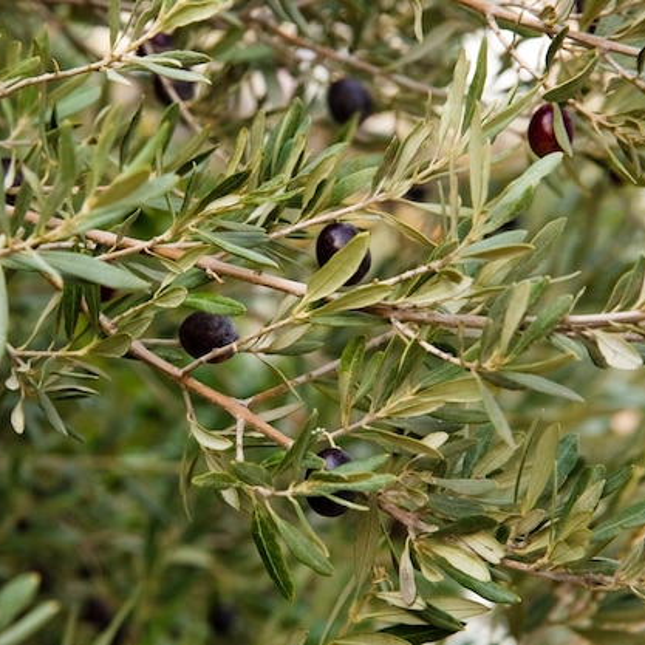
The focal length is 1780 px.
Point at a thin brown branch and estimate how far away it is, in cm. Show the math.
Position in the image: (201, 389)
Opposite edges: (101, 325), (291, 444)
Span in the image = √((291 − 101)² + (444 − 325)²) = 224 px
Physical span ≈ 7.1 cm
Depth = focal length × physical span ÷ span in the image = 1780 × 7.1 ÷ 224 = 56.4 cm
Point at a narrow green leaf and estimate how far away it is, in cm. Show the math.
Position in the image: (78, 268)
Opposite edges: (5, 259), (149, 285)
Span in the image = √((149 − 5)² + (285 − 259)²) = 146 px
Physical span ≈ 4.1 cm
Depth = focal length × physical span ÷ span in the image = 1780 × 4.1 ÷ 146 = 50.0 cm
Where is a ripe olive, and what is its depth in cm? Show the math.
Position in the image: (344, 495)
Opposite edges: (328, 515), (334, 449)
Span in the image = √((334 − 328)² + (515 − 449)²) = 66 px
Physical span ≈ 2.1 cm
Depth = focal length × physical span ÷ span in the image = 1780 × 2.1 ÷ 66 = 56.6 cm
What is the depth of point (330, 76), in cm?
74.0
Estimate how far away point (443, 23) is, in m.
0.736
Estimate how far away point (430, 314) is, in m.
0.533
